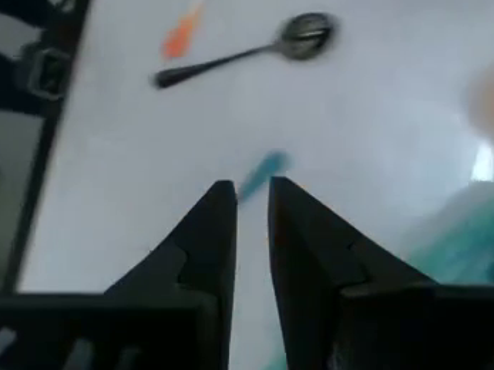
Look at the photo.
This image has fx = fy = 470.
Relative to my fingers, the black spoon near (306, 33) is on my right.
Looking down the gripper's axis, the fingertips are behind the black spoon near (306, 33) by 31.9 centimetres.
